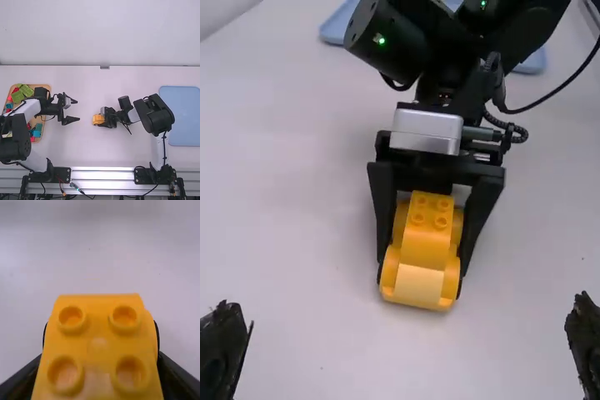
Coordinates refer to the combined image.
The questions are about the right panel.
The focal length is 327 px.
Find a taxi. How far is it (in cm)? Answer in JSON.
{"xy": [420, 250], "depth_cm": 23.0}
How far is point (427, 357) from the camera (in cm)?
22.3
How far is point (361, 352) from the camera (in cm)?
22.2
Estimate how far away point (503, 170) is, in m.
0.24
